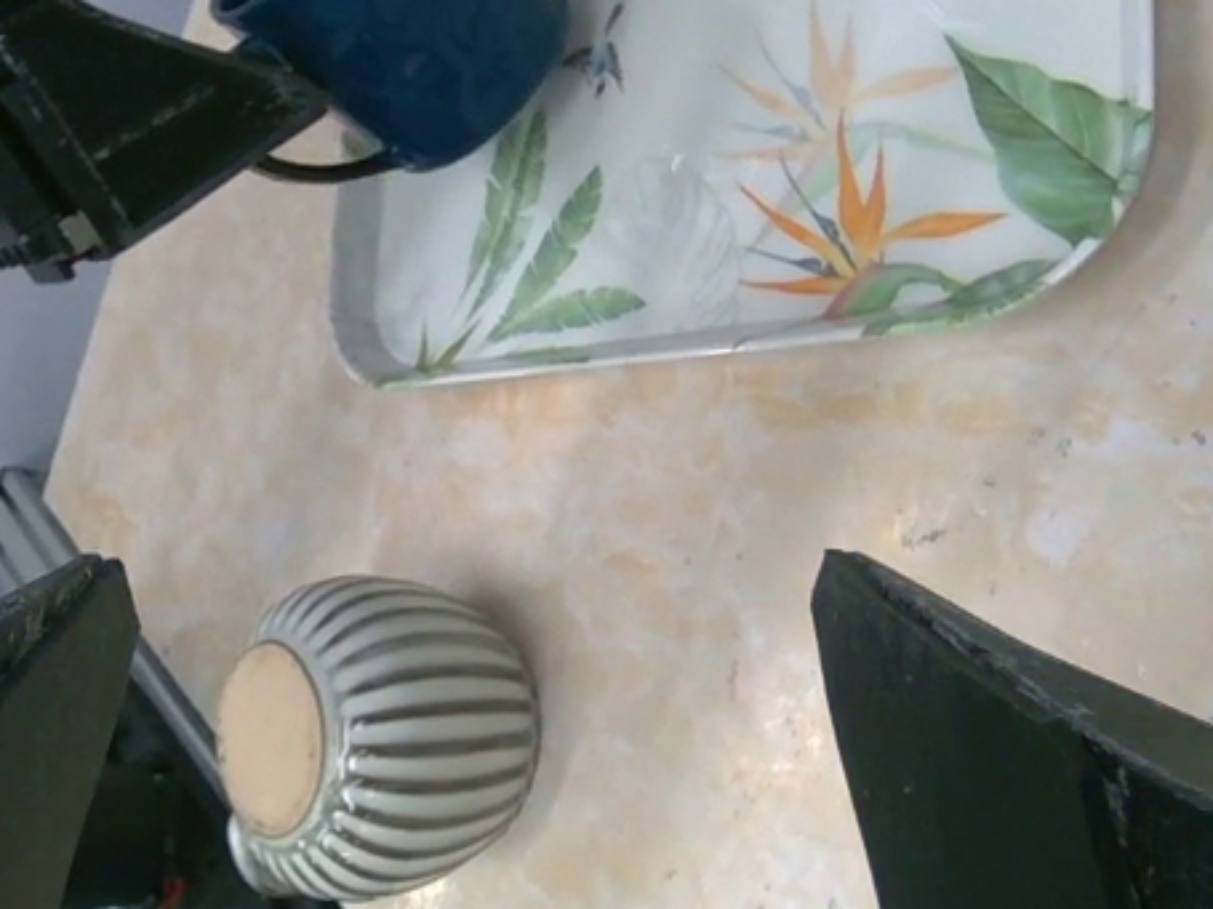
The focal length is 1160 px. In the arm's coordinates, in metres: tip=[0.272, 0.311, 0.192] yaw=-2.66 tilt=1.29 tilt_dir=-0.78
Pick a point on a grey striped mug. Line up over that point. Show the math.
Grey striped mug: at (398, 739)
Spot straight below the gripper: (1031, 656)
Error right in the picture: about -0.159 m
Error up in the picture: about -0.017 m
Picture right, in the arm's axes = (cos(yaw), sin(yaw)) = (cos(-2.66), sin(-2.66)) = (-0.886, -0.463)
Picture up, in the arm's axes = (-sin(yaw), cos(yaw)) = (0.463, -0.886)
Move = error right * picture right + error up * picture up = -0.159 * (-0.886, -0.463) + (-0.017) * (0.463, -0.886) = (0.133, 0.089) m
Goal = tip + move = (0.272, 0.311) + (0.133, 0.089) = (0.405, 0.400) m
Distance to move = sqrt(0.133^2 + 0.089^2) = 0.160 m
Lined up before moving (within 0.02 m)? 0.160 >= 0.02, so no
